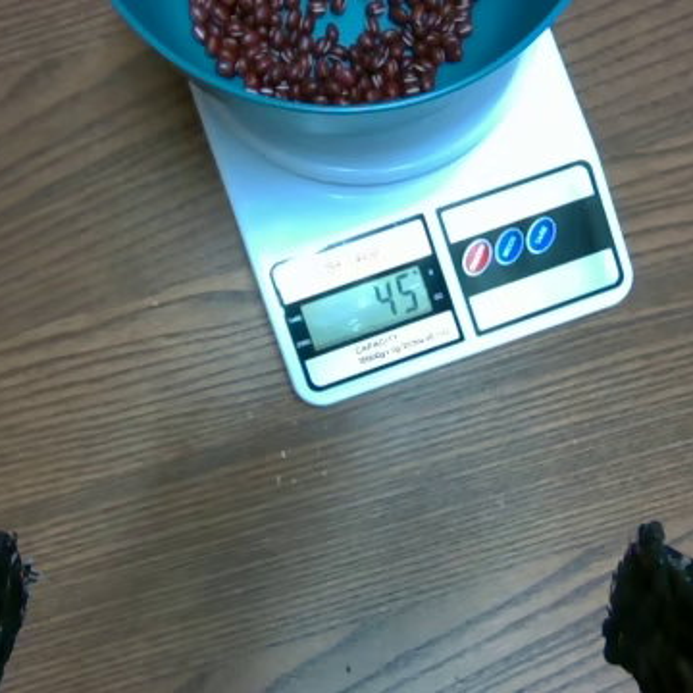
[INFO] the scale @ 439,262 along-axis distance ahead of gripper: 17.8 cm.
[INFO] sideways move to the display @ 385,301: 2.4 cm right.
[INFO] left/right shift for the scale @ 439,262: 4.6 cm right.
[INFO] axial distance tip to the display @ 385,301: 17.1 cm.
